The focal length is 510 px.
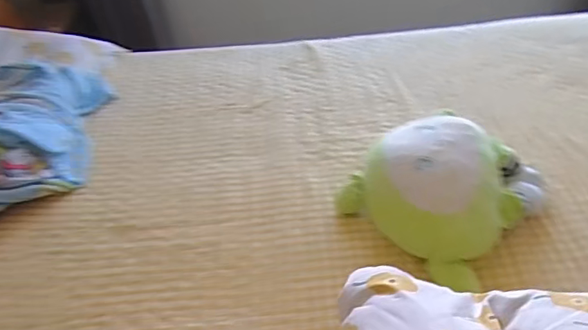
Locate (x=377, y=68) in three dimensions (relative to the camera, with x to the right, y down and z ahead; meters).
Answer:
(0.234, -0.272, 1.420)

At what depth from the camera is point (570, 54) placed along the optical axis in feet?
4.42

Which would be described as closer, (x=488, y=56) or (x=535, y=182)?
(x=535, y=182)

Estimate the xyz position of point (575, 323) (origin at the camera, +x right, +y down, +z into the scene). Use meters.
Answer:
(0.307, 0.174, 0.552)

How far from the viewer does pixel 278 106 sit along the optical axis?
52.51 inches

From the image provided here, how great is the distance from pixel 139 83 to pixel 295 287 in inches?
31.36

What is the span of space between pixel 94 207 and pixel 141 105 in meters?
0.36

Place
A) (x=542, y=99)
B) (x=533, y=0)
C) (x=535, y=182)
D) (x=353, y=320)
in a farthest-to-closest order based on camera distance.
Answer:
(x=533, y=0)
(x=542, y=99)
(x=535, y=182)
(x=353, y=320)

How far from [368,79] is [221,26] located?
1198 millimetres

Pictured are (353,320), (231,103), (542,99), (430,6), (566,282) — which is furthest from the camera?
(430,6)

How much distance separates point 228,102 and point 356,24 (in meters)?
1.38

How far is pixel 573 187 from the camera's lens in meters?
1.05

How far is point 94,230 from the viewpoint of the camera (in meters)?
1.07

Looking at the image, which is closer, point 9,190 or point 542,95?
point 9,190

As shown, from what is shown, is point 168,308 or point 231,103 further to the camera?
point 231,103

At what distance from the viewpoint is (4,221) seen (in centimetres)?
109.1

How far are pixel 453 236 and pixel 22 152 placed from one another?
92.9cm

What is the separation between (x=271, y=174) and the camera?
1153 mm

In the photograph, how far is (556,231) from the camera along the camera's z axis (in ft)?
3.22

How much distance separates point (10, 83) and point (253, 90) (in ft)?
2.02

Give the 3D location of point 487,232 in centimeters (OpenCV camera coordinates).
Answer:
(35.6, 12.5, 93.1)

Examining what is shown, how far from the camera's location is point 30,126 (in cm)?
117.5

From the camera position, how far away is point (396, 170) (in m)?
0.98
